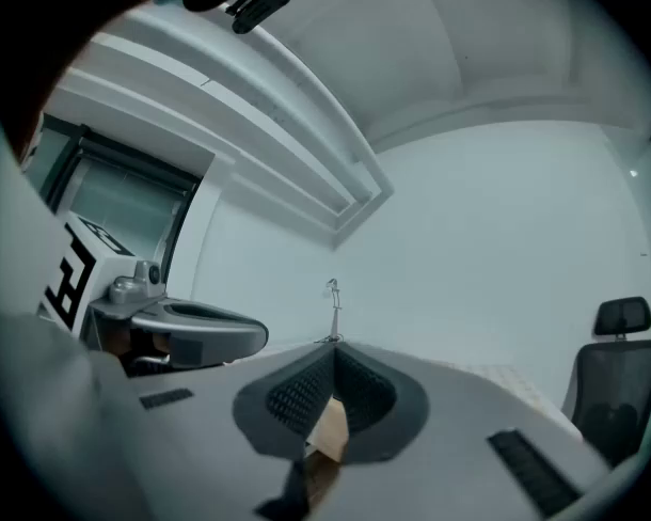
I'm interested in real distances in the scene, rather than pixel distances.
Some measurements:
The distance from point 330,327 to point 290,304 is 43.5 centimetres.
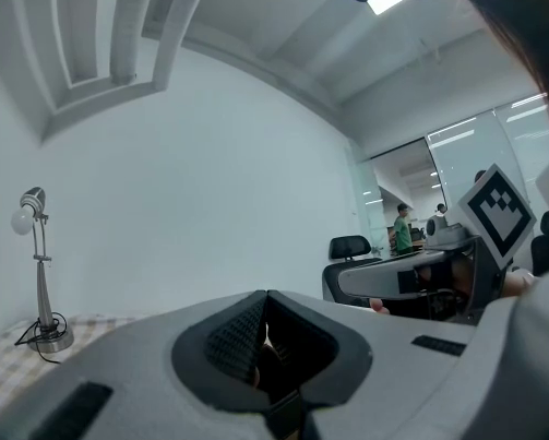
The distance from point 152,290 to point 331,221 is 131.0 centimetres.
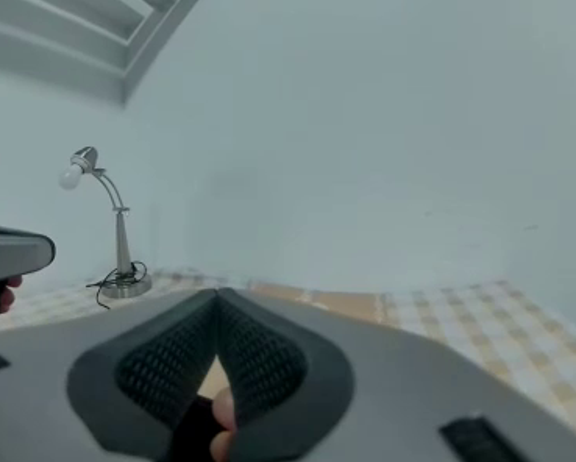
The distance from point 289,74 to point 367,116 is 24.2 centimetres.
